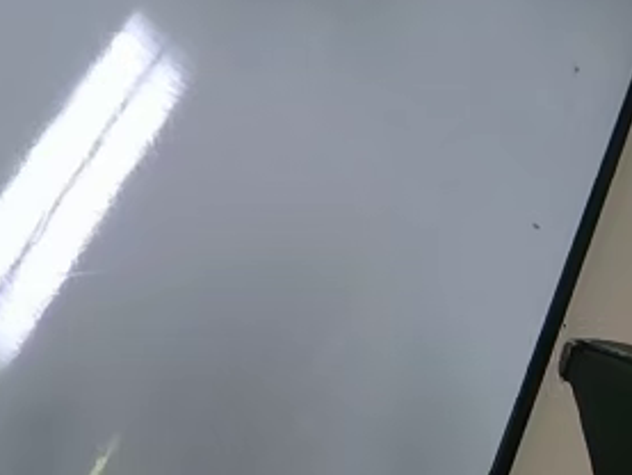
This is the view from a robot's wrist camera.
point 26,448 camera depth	158 millimeters
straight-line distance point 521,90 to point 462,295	65 millimeters
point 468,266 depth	218 millimeters
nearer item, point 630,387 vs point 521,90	Point 630,387
